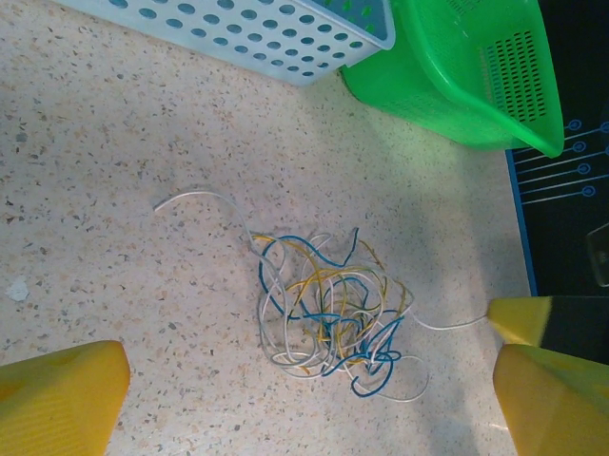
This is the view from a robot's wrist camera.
<question>How far does the TCP still need to travel forward to reach the level of the white basket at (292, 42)? (Unit: centimeters) Number only.</question>
<answer>19.5</answer>
<question>to point at the white basket how must the gripper move in left right and up down
(Unit: centimeters) Number only. Count right and down as positive.</question>
<answer>-1.2, -7.1</answer>
